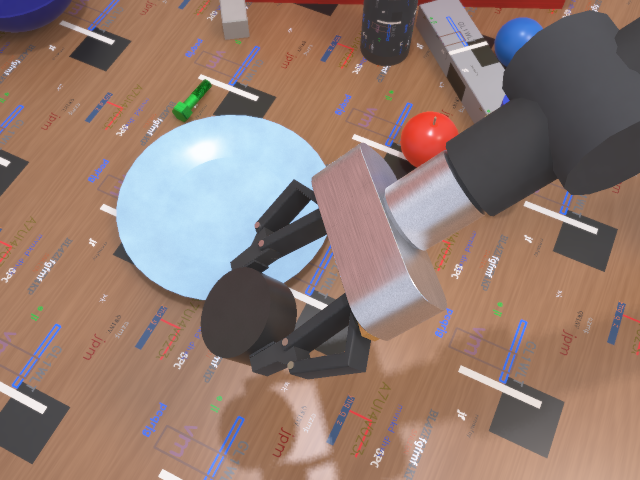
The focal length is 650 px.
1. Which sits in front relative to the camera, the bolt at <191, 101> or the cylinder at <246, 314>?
The cylinder.
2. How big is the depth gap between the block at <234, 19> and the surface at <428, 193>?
~41.0 cm.
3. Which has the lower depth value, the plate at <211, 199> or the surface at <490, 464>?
The surface at <490, 464>.
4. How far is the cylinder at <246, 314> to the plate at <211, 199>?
~28.7 cm.
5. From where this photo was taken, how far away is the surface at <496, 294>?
~62.7 cm.
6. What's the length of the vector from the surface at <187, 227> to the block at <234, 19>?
~26.6 cm.
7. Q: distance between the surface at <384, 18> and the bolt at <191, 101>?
~22.7 cm.
